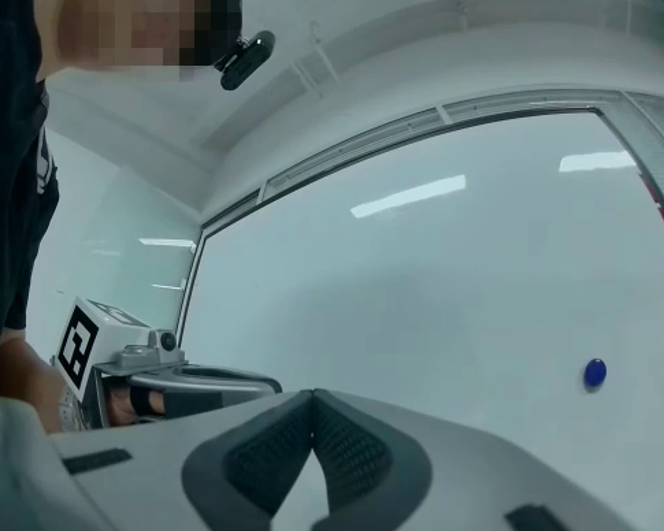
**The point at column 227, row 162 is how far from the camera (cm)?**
The point at column 227, row 162 sits about 202.1 centimetres away.

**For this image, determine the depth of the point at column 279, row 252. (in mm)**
I'd say 453 millimetres.

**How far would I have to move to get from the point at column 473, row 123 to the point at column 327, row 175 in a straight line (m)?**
0.316 metres

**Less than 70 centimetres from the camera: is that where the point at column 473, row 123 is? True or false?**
True

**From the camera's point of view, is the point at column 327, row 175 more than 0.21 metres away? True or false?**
True

